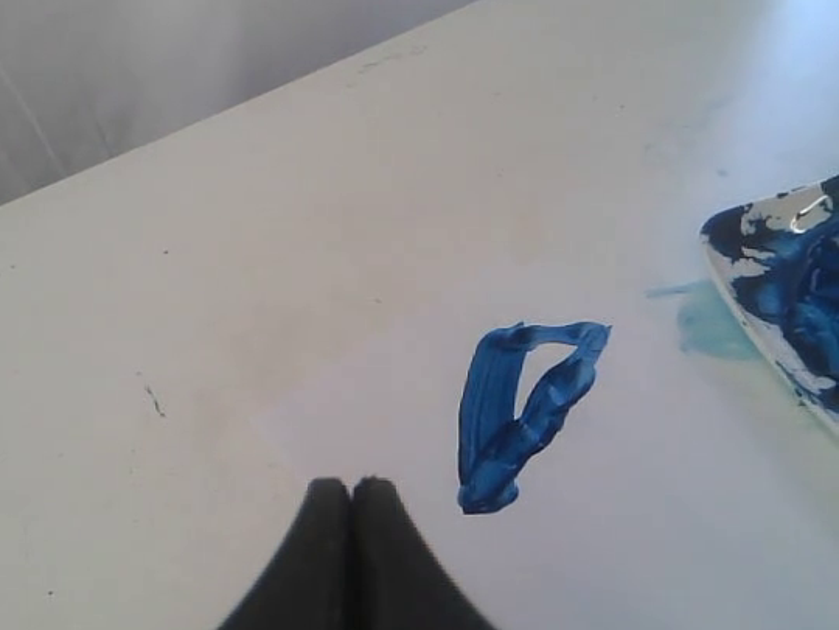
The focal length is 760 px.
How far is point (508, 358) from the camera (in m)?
0.43
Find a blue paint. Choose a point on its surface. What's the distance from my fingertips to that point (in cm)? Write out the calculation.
Where the fingertips would meet: pixel (349, 535), depth ≈ 12.0 cm
Blue paint: pixel (499, 442), depth ≈ 39.1 cm
Forward = object depth - fingertip depth = 39.1 - 12.0 = 27.1 cm
Right of the fingertips ≈ 8.0 cm
Down from the fingertips ≈ 2.5 cm
Total distance = √(forward² + right² + down²) = √(27.1² + 8.0² + 2.5²) = 28.4 cm
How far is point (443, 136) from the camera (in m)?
0.60
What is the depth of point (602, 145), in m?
0.56
